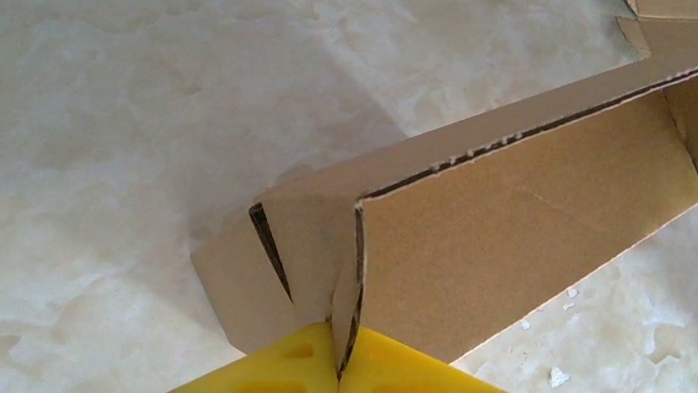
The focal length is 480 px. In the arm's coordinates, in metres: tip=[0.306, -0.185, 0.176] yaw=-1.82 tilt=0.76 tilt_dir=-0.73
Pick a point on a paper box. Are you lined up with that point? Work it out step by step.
Paper box: at (502, 211)
Where the gripper would land if lowered straight down: (215, 310)
Offset right in the picture ≈ 0.051 m
Offset up in the picture ≈ 0.032 m
Picture right, in the arm's axes = (cos(yaw), sin(yaw)) = (cos(-1.82), sin(-1.82)) = (-0.247, -0.969)
Picture up, in the arm's axes = (-sin(yaw), cos(yaw)) = (0.969, -0.247)
Move = offset right · picture right + offset up · picture up = 0.051 · (-0.247, -0.969) + 0.032 · (0.969, -0.247) = (0.018, -0.057) m
New position = tip + move = (0.306, -0.185) + (0.018, -0.057) = (0.324, -0.242) m
Length of the move = √(0.018² + (-0.057)²) = 0.060 m
Lined up (within 0.02 m)? 0.060 ≥ 0.02, so no
